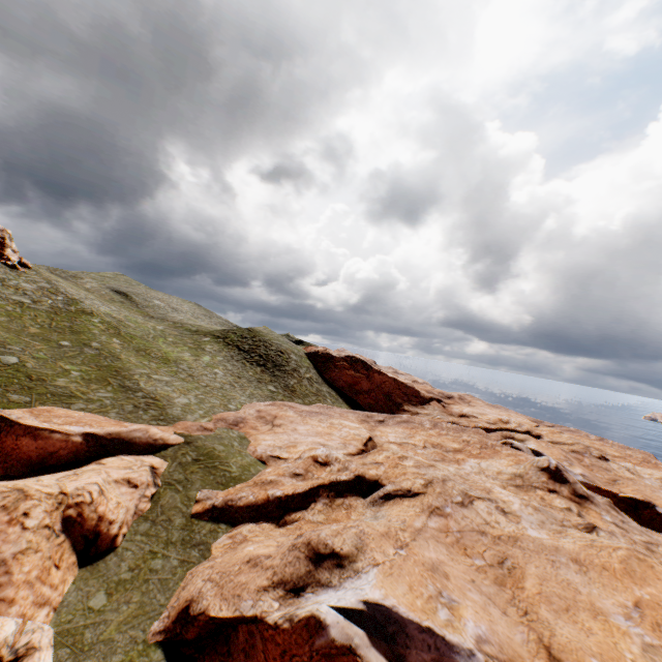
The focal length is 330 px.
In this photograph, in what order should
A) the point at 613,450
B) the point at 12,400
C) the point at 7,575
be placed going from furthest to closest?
1. the point at 613,450
2. the point at 12,400
3. the point at 7,575

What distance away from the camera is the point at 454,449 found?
128ft

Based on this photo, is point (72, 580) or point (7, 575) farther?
point (72, 580)

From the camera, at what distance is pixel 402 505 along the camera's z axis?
22391 mm

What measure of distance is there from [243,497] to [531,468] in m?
29.0

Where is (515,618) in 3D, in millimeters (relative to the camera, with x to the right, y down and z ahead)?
(8655, 13455, 15516)

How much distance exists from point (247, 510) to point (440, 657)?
1326cm

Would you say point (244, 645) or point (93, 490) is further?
point (93, 490)

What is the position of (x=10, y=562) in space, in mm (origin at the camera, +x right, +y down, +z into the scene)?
(-13208, 9538, 13656)

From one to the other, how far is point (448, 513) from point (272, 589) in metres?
12.6

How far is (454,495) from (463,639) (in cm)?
1131

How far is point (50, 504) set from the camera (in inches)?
634

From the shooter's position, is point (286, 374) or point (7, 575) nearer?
point (7, 575)

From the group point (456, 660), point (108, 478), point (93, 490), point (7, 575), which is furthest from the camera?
point (108, 478)

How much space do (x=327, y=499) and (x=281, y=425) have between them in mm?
13208

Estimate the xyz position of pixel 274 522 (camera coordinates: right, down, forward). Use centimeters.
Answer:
(-365, 1242, 2142)

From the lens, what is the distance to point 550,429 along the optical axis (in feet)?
182

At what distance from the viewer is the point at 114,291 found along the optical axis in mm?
69188

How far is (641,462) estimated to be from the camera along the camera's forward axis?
6075 centimetres

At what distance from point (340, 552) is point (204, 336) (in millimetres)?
45211

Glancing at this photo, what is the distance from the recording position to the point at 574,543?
70.1ft

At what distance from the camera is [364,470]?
25547 millimetres

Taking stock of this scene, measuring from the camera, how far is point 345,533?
675 inches
